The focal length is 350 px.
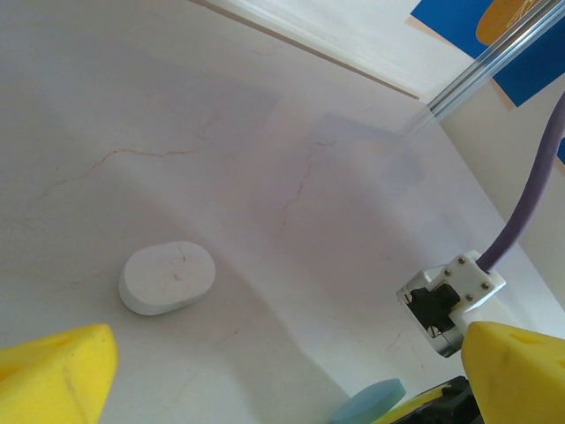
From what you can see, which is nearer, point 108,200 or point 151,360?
point 151,360

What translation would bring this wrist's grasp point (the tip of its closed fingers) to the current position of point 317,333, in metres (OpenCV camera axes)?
(0.027, 0.065, 0.189)

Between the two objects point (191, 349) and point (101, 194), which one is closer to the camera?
point (191, 349)

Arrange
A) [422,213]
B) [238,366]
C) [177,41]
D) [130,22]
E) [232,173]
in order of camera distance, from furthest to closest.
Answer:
[422,213], [177,41], [130,22], [232,173], [238,366]

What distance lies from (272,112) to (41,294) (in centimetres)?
31.6

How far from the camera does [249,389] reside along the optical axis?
0.23m

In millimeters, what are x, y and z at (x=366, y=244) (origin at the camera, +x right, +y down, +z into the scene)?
(94, 36, 388)

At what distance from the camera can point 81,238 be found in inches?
8.75

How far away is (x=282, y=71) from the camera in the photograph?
0.51 meters

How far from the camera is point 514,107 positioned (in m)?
0.74

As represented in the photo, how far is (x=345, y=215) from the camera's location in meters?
0.40

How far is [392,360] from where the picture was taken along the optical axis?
31.1 centimetres

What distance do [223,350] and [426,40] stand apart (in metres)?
0.72

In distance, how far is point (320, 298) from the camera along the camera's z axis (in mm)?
306

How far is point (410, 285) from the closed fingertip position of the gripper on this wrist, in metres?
0.11

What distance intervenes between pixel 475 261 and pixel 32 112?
0.30 meters

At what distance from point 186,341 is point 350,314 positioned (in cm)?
15.3

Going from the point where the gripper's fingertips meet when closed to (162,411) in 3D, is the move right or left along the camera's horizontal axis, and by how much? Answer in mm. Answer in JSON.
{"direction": "left", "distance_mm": 69}

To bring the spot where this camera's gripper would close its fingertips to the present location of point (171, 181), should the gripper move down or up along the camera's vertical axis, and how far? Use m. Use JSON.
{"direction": "up", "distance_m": 0.060}

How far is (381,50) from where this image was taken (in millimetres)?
693

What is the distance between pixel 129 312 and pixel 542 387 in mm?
209

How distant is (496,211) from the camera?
685mm

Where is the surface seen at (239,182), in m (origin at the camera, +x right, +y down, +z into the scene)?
(-0.041, -0.028, 0.331)

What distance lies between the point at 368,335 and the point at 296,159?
203mm

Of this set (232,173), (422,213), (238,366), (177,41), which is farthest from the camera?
(422,213)

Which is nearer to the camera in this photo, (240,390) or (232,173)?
(240,390)

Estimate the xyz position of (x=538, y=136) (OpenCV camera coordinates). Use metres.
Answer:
(0.520, -0.153, 0.700)
